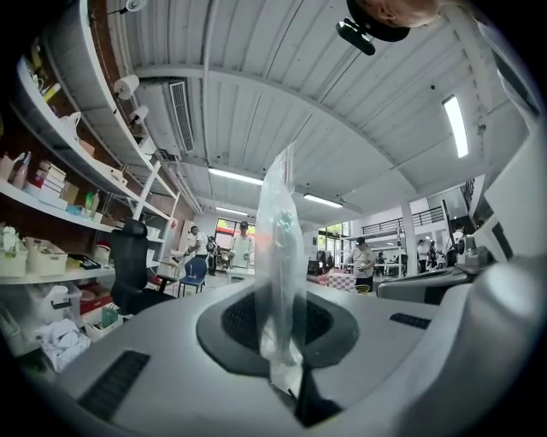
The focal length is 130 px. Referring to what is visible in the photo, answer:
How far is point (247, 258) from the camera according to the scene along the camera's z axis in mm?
2248

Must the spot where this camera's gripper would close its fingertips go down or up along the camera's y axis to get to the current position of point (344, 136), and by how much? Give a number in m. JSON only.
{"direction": "up", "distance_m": 1.311}

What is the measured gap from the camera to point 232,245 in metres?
2.308

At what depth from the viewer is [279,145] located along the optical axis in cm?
206.4

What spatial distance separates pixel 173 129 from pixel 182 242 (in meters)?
4.027

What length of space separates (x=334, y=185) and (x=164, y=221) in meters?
3.802

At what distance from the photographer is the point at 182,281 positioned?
5.741 feet

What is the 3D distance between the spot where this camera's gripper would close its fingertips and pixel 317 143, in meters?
2.324

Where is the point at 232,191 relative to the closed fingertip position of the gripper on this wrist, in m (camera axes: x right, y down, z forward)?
(-1.251, -0.851, 3.779)

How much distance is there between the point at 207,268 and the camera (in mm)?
2184

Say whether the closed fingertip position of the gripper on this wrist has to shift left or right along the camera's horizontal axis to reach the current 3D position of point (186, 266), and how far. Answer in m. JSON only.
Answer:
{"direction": "left", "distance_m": 1.581}

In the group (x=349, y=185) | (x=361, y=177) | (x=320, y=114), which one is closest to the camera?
(x=320, y=114)

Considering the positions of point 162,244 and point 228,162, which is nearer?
point 162,244

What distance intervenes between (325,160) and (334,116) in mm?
1039

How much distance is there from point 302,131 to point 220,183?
262.5cm

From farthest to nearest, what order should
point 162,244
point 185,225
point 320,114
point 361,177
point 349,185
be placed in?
point 185,225
point 349,185
point 361,177
point 162,244
point 320,114

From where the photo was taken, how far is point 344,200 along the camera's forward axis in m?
3.503

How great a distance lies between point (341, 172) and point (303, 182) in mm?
896

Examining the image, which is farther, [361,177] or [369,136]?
[361,177]

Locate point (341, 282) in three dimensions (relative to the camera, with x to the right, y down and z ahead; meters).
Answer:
(1.426, 1.357, 2.279)

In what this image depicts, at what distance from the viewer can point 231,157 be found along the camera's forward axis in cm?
244.5

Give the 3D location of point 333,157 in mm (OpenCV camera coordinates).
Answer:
(1141, -1101, 2115)

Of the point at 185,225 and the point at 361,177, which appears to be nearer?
the point at 361,177

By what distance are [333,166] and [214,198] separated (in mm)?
3737

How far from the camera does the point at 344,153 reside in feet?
6.446

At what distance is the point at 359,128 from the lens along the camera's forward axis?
1441mm

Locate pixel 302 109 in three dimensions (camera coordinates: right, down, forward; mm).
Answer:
(415, -1433, 1394)
